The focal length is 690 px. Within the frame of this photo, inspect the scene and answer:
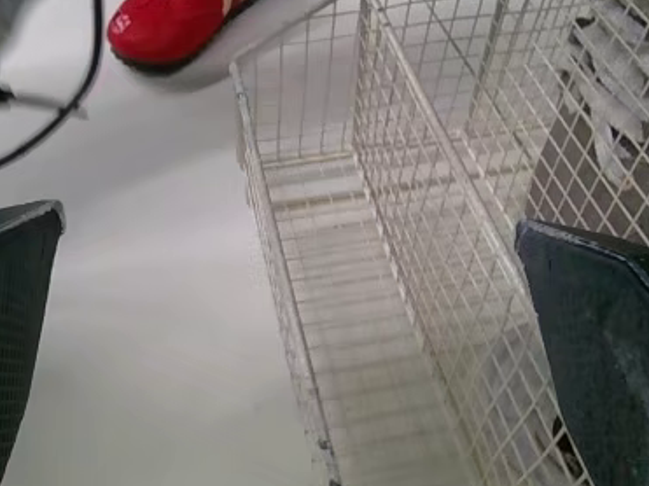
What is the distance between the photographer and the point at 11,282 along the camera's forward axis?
77 millimetres

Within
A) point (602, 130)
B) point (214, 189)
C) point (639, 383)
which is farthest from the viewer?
point (214, 189)

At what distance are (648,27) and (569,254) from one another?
0.594 ft

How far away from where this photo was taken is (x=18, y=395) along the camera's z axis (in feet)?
0.264

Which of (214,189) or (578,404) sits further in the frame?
(214,189)

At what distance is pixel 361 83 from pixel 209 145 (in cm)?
11.4

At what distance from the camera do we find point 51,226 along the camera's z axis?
9.3 cm

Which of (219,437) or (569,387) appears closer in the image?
(569,387)

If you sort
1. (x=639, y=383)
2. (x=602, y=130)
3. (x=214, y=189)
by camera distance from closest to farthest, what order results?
(x=639, y=383) < (x=602, y=130) < (x=214, y=189)

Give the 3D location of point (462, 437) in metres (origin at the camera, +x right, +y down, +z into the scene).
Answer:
(0.061, 0.087, 0.316)

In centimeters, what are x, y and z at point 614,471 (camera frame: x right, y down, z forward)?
(3.3, 2.6, 8.2)

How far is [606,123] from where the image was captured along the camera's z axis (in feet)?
0.897

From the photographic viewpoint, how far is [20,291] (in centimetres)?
8.0

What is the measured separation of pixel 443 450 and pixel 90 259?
0.211m

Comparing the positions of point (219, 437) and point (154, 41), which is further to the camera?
point (154, 41)

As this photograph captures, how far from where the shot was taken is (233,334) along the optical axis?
0.348 meters

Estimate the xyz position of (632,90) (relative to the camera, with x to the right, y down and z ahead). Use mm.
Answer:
(112, -57, 257)

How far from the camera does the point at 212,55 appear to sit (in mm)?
482

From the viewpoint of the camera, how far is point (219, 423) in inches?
12.59

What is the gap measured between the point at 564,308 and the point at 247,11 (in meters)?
0.472

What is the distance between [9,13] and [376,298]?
0.733 feet

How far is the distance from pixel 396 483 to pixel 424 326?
8.0 cm

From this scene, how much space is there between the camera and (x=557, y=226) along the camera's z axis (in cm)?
10.0
